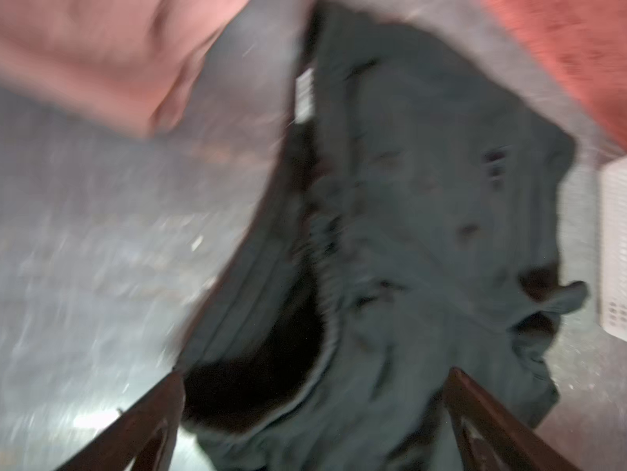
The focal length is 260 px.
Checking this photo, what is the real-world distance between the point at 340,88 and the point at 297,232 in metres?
0.128

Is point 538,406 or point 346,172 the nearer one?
point 346,172

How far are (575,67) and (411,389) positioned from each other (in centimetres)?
54.5

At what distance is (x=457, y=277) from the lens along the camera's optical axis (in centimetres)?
29.0

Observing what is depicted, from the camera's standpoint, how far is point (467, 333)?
0.298 meters

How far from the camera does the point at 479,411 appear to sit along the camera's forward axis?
0.248ft

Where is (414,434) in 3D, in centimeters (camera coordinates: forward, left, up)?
(27.5, -10.5, -19.3)

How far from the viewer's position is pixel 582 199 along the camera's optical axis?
17.77 inches

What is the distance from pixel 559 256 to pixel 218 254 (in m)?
0.490

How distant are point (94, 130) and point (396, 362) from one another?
0.303 m

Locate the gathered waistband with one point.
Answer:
[325,310]

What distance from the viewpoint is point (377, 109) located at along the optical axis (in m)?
0.245

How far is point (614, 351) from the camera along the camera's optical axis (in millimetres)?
496

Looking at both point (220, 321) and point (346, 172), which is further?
point (346, 172)

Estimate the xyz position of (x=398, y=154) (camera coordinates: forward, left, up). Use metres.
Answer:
(0.253, -0.082, 0.073)

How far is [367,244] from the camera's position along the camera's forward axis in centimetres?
24.0

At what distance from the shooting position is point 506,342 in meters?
0.329

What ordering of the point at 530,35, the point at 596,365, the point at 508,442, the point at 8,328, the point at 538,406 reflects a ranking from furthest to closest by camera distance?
the point at 596,365 > the point at 530,35 > the point at 538,406 > the point at 8,328 > the point at 508,442
